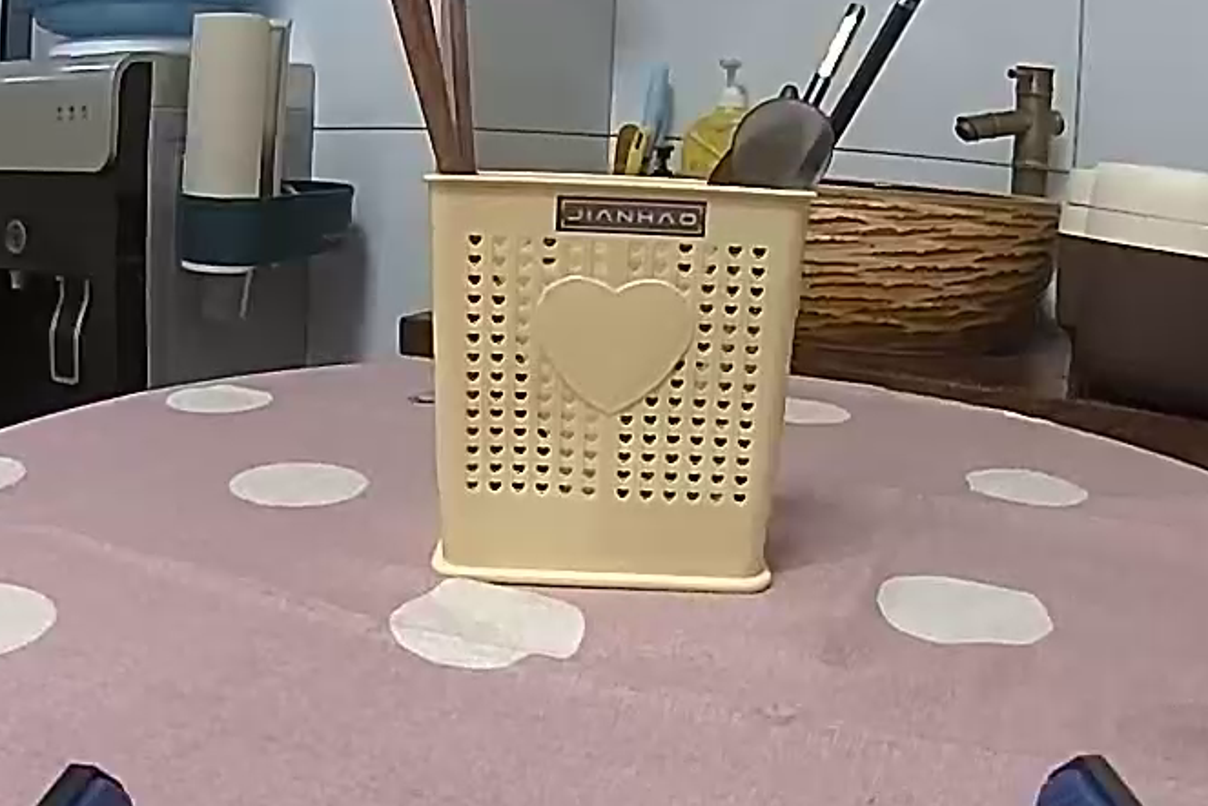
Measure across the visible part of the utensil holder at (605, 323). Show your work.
Actual size: about 12.9 cm
Edge pixels: (437, 373), (784, 388)
Size in pixels = sqrt((784 - 437)^2 + (388 - 373)^2) = 347 px
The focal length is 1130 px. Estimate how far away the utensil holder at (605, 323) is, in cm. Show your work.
Depth = focal length * actual size / size in pixels = 1130 * 12.9 / 347 = 42.0 cm
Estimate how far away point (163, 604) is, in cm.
39.4
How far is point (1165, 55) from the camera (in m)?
1.104
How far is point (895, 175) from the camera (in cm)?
127.9
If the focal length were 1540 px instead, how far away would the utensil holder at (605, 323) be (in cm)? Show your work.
Depth = focal length * actual size / size in pixels = 1540 * 12.9 / 347 = 57.3 cm
